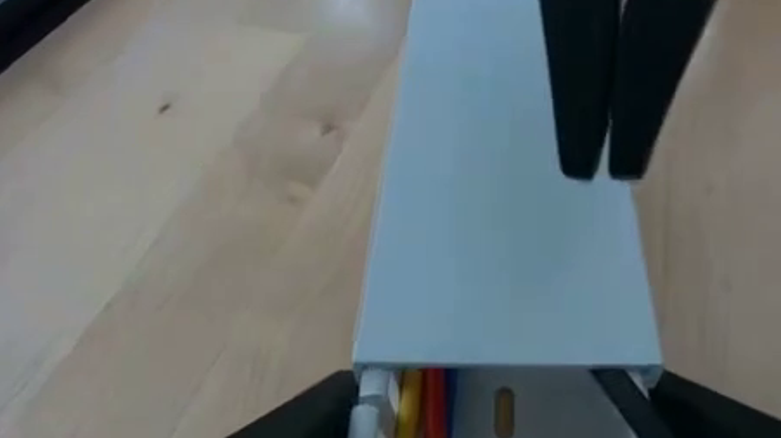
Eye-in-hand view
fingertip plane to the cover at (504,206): 1.0 centimeters.
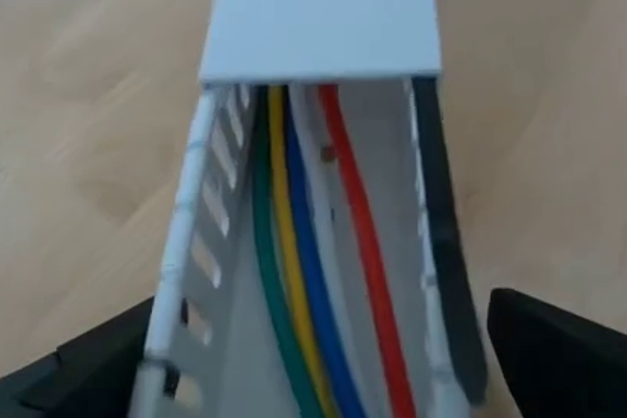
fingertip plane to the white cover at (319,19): 1.8 centimeters.
